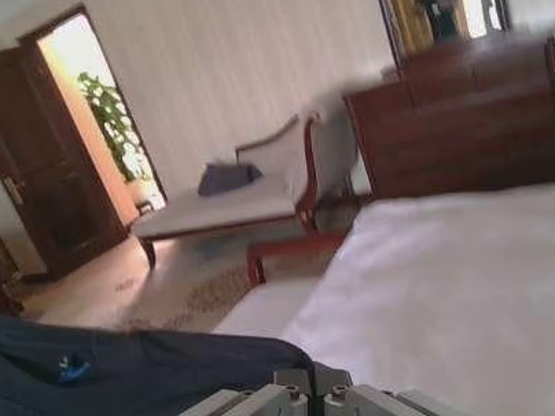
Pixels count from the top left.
Camera-to-spot at pixel (444, 118) range? Give it in cm. Round it.
309
how far away is the spot at pixel (127, 85) from the camera in this shot
Give it in cm. Round it.
466
What distance is the spot at pixel (28, 147) from the camera at? Give it in cm. Round it.
484
Please determine how far apart the spot at pixel (444, 118) and the spot at pixel (28, 147) are. Give it in cm. Round it.
360
